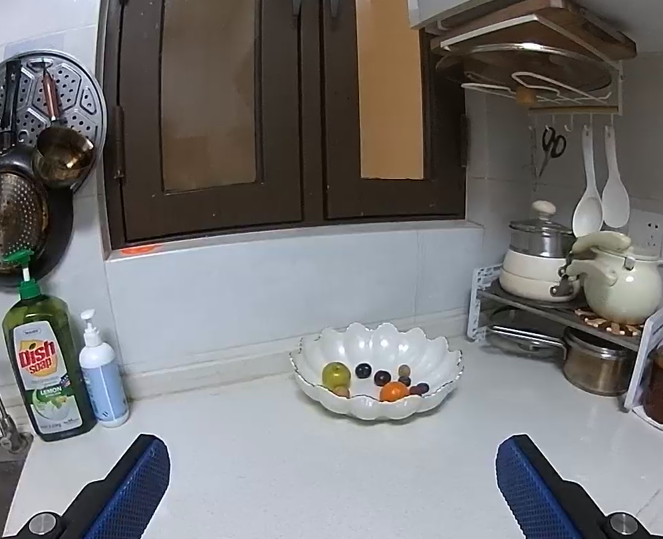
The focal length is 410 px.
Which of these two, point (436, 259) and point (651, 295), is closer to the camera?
point (651, 295)

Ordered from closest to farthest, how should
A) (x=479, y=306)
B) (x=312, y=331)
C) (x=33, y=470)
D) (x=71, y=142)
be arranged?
(x=33, y=470) < (x=71, y=142) < (x=312, y=331) < (x=479, y=306)

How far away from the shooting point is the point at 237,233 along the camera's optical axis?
2.424 feet

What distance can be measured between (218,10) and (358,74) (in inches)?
12.22

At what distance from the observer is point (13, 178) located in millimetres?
469

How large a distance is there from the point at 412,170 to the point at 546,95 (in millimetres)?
347

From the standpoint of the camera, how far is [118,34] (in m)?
0.581

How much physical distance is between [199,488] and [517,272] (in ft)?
2.203

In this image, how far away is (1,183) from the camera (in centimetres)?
46.2

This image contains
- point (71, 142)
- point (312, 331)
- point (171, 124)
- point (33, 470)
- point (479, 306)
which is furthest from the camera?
point (479, 306)

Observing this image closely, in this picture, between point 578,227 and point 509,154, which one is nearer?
point 578,227

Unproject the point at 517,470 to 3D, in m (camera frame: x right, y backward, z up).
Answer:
(0.048, -0.088, -0.050)

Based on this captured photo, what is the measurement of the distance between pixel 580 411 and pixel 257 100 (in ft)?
2.629

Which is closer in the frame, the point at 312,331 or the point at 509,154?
the point at 312,331

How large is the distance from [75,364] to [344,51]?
0.751 meters

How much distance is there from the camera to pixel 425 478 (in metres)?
0.453

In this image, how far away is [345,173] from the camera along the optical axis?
0.811 m

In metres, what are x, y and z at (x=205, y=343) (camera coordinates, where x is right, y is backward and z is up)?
(-0.225, -0.699, -0.128)

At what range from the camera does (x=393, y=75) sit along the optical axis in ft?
2.701

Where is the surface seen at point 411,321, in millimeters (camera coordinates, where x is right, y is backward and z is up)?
(172, -865, -109)

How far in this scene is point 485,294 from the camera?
2.658ft

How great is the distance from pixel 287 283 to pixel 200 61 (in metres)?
0.456

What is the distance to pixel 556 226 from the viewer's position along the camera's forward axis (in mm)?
712
